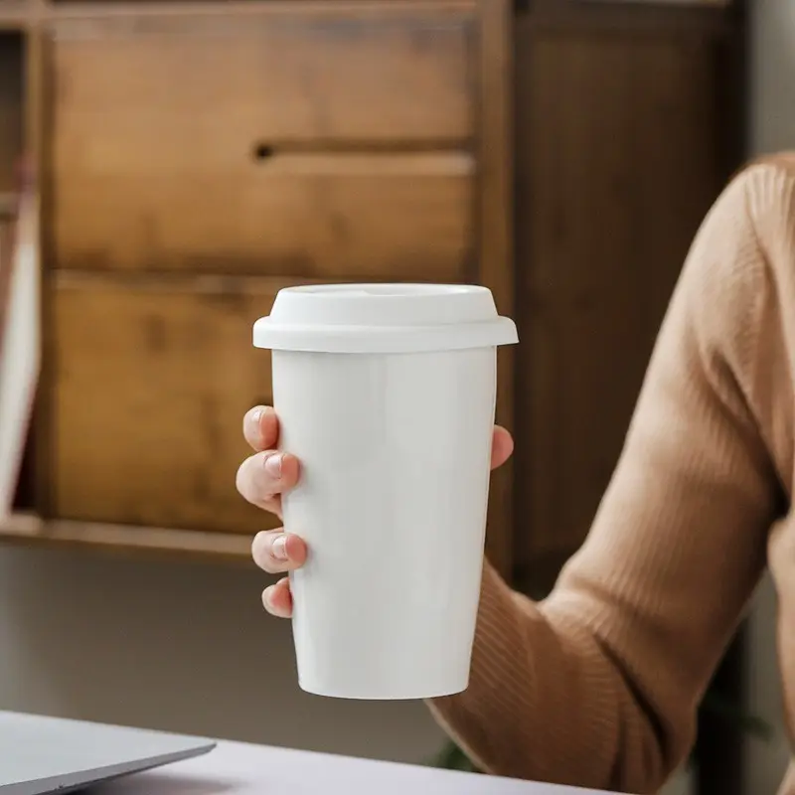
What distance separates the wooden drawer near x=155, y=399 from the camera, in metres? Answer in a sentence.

The range from the camera to the wooden drawer near x=155, y=399 is 1.832 metres.

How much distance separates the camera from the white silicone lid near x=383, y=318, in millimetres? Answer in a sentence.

The depth of the white silicone lid near x=383, y=318 is 778 millimetres.

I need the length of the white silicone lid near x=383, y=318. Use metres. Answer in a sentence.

Physically, the white silicone lid near x=383, y=318 is about 0.094 metres in length.

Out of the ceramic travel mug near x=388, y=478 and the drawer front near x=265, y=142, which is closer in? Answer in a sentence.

Measured from the camera, the closer of the ceramic travel mug near x=388, y=478 and the drawer front near x=265, y=142 is the ceramic travel mug.

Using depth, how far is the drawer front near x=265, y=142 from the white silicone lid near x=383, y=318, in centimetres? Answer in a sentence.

Measured point to point, the drawer front near x=265, y=142 and the white silicone lid near x=383, y=318 are 99.7 centimetres apart.

